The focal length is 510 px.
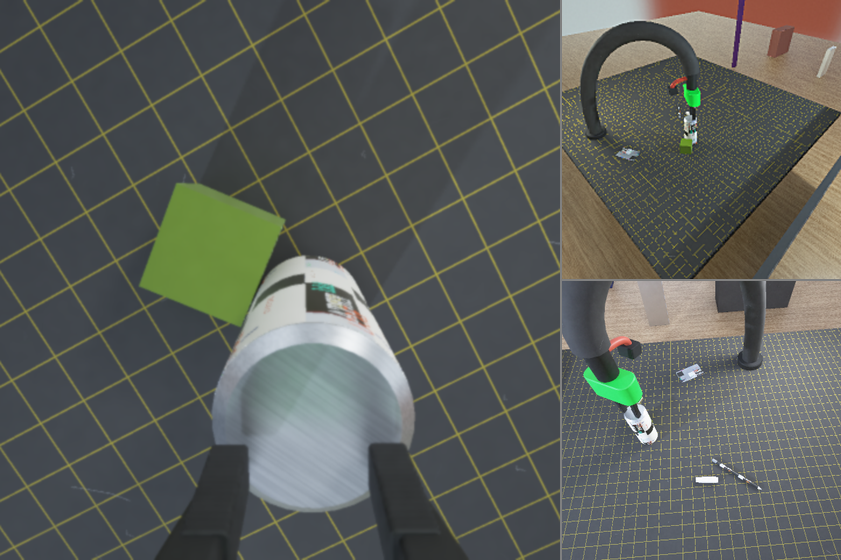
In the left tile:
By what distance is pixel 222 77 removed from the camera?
0.800ft

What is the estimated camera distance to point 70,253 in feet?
0.862

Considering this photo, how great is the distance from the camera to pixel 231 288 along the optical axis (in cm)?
21.5

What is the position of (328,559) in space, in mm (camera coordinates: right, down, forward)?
(27, 157, 288)

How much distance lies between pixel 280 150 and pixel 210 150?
34mm

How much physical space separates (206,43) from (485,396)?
0.224m

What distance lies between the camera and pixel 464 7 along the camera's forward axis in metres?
0.233

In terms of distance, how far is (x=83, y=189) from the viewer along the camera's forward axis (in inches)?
10.10

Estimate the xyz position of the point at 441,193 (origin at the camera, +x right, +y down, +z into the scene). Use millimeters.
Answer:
(79, -42, 249)

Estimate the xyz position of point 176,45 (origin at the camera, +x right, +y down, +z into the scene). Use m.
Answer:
(-0.048, -0.110, 0.242)

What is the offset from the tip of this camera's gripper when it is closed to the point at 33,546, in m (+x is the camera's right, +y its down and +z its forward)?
(-0.146, 0.105, 0.168)

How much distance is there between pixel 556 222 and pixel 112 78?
22.6 cm

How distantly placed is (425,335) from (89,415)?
18.3 centimetres

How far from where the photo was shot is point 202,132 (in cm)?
24.9

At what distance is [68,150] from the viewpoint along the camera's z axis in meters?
0.253

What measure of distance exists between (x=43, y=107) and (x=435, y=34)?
18.8cm

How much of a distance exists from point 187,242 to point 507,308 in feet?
0.534

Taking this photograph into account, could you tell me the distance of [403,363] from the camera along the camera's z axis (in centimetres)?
26.5

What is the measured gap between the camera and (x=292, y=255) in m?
0.258
